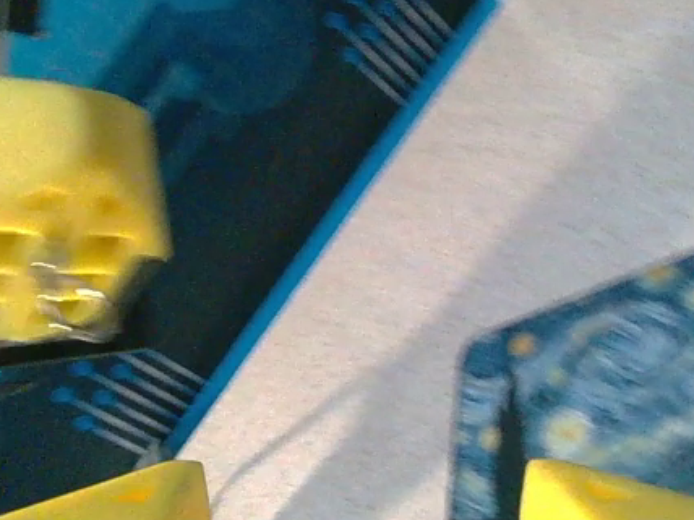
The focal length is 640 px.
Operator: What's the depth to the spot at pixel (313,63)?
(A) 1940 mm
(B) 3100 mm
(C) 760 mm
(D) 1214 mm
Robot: C
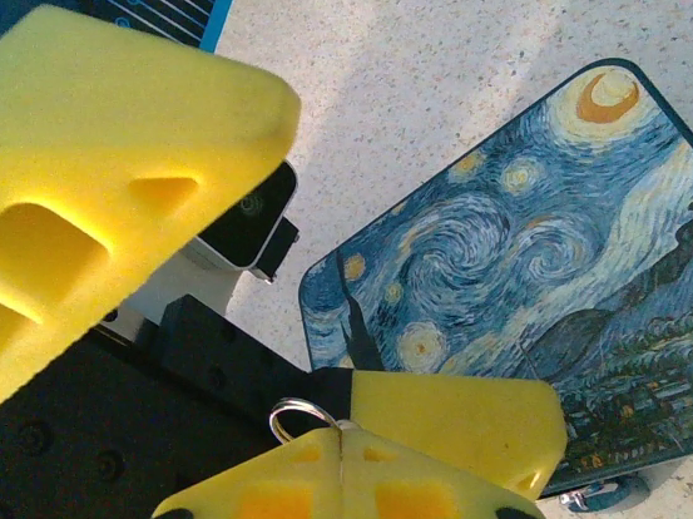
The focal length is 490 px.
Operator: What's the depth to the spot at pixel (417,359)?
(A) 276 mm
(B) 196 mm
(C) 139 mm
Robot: B
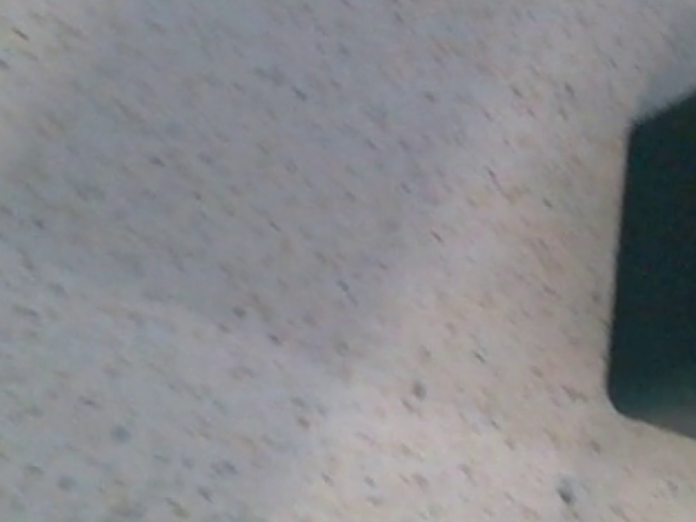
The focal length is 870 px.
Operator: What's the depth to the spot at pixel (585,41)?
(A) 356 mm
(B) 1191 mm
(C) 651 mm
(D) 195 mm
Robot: A
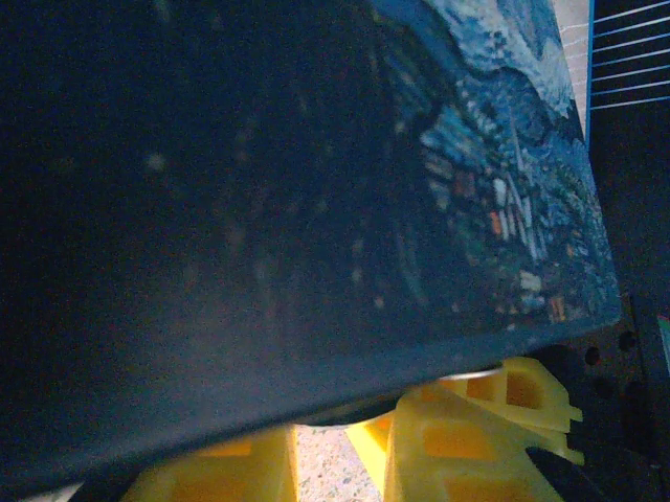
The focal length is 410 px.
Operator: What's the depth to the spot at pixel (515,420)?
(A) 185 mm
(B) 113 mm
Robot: B
